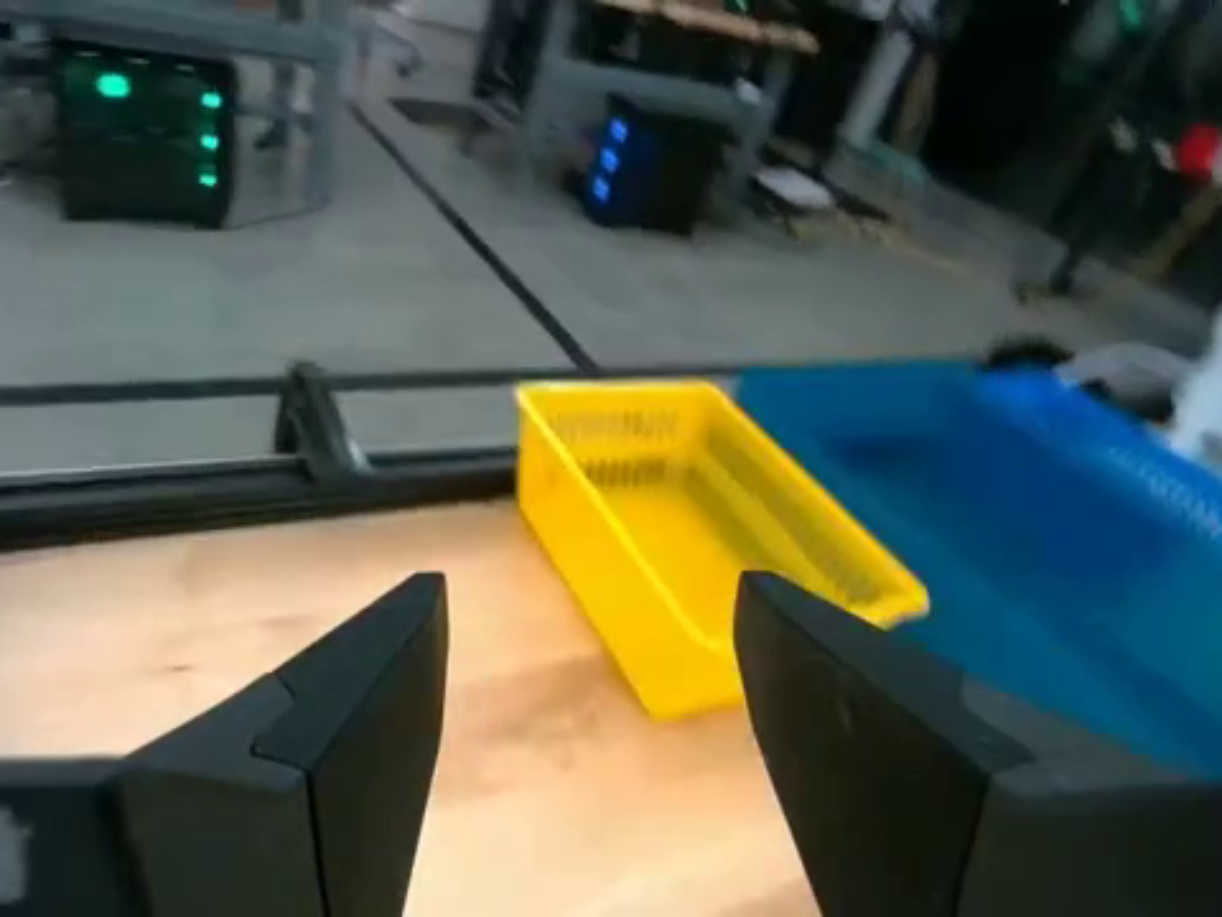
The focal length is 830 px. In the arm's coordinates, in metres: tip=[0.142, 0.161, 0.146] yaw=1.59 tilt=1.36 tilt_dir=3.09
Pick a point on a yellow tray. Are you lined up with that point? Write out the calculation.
Yellow tray: at (703, 526)
Going straight down, the gripper lands: below the image
Offset right in the image ≈ 0.123 m
Offset up in the image ≈ 0.241 m
Image right, in the arm's axes = (cos(yaw), sin(yaw)) = (cos(1.59), sin(1.59)) = (-0.019, 1.000)
Image up, in the arm's axes = (-sin(yaw), cos(yaw)) = (-1.000, -0.019)
Move = offset right × image right + offset up × image up = 0.123 × (-0.019, 1.000) + 0.241 × (-1.000, -0.019) = (-0.243, 0.118) m
Target = tip + move = (0.142, 0.161) + (-0.243, 0.118) = (-0.101, 0.279) m
Length of the move = √((-0.243)² + 0.118²) = 0.270 m
Lined up (within 0.02 m)? 0.270 ≥ 0.02, so no
